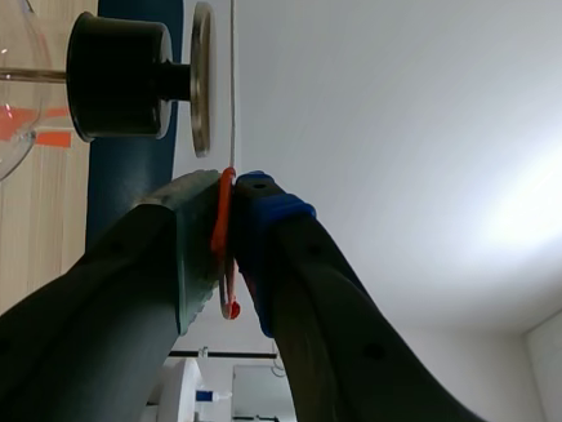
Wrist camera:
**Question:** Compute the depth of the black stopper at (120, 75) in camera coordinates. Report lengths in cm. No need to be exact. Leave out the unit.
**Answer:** 13

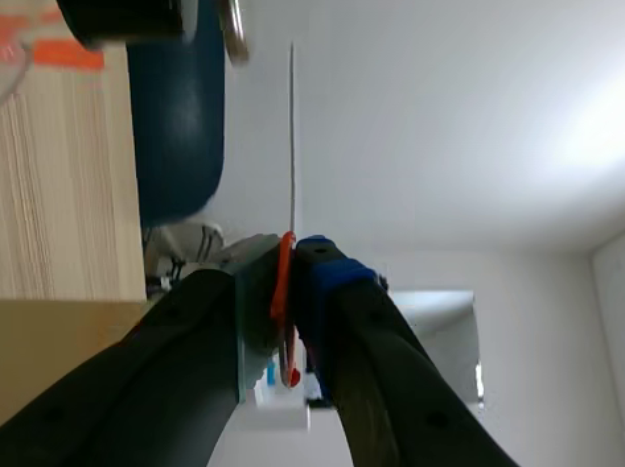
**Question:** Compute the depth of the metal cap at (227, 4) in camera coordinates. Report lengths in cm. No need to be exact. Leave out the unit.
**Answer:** 13

